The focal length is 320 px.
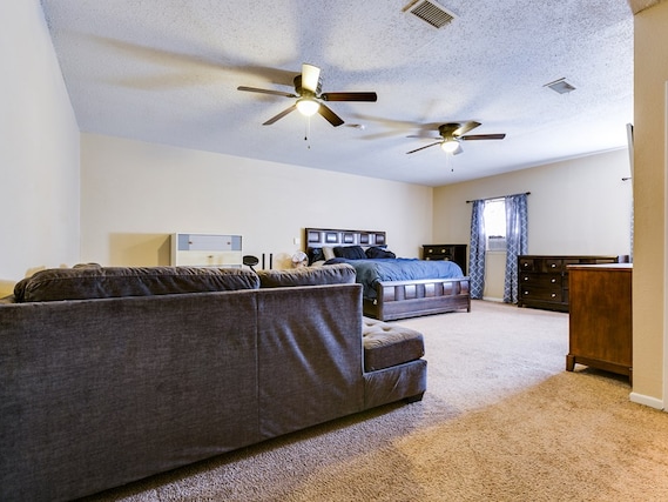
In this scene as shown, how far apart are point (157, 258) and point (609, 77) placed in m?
6.08

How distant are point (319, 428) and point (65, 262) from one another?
3345mm

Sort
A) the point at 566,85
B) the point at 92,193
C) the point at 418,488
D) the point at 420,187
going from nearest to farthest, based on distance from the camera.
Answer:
the point at 418,488 → the point at 566,85 → the point at 92,193 → the point at 420,187

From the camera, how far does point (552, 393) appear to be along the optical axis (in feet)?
7.82

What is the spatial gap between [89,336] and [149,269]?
13.9 inches

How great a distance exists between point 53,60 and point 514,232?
7330 millimetres

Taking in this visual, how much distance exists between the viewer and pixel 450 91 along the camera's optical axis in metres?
3.42

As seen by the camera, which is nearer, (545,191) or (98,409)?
(98,409)

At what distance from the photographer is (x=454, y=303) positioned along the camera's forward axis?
17.9 feet

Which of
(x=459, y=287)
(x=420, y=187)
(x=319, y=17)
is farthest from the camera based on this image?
(x=420, y=187)

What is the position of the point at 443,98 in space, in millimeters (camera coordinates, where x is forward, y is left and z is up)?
(3571, -1198, 1677)

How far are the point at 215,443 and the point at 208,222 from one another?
14.8 ft

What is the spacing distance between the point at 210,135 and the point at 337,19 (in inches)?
119

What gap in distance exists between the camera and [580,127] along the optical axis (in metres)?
4.42

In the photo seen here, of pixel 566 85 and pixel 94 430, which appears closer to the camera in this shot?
pixel 94 430

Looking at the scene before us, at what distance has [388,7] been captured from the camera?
2.24m

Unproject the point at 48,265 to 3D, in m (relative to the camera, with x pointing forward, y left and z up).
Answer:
(2.65, 2.34, -0.11)

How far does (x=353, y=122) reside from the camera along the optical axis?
4262 mm

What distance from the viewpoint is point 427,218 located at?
8.46 m

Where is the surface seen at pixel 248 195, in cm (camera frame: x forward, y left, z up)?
(591, 156, 100)

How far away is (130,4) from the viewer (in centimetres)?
223

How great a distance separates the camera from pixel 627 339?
2.50m

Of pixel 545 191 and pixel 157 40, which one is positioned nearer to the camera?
pixel 157 40
